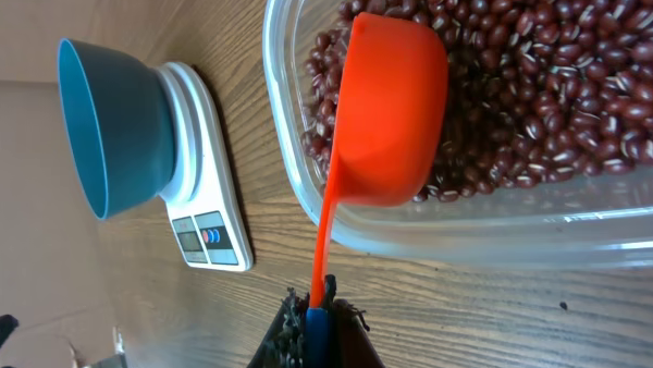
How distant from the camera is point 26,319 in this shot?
0.869 m

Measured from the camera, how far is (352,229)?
13.0 centimetres

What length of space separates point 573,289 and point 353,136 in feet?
0.390

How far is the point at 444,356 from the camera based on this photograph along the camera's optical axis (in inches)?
7.73

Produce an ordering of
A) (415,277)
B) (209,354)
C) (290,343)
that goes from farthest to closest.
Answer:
1. (209,354)
2. (415,277)
3. (290,343)

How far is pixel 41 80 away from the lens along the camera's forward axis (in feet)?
2.839

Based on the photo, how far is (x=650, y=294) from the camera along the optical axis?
126mm

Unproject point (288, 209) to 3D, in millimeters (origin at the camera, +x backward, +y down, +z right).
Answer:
(-283, 20, -30)

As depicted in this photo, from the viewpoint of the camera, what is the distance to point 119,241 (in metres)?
0.779

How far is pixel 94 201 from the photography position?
1.210 ft

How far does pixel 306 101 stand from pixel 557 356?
0.511 feet

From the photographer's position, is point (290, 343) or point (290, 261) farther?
point (290, 261)

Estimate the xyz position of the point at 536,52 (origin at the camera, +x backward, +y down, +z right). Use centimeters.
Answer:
(-12.4, -4.6, 7.4)

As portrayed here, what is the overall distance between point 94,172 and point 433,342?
387mm

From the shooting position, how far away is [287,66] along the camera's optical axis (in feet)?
0.480

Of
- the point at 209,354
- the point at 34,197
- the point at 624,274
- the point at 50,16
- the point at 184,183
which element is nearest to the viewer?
the point at 624,274

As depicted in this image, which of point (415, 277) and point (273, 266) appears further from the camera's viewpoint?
point (273, 266)

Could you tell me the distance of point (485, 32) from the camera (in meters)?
0.130

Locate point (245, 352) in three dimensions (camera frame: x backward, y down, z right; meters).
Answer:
(-0.388, 0.186, -0.090)

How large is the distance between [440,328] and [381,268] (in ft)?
0.155

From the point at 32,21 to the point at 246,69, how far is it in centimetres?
59.2

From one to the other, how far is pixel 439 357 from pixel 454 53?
0.163 metres

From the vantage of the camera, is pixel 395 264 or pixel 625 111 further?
pixel 395 264
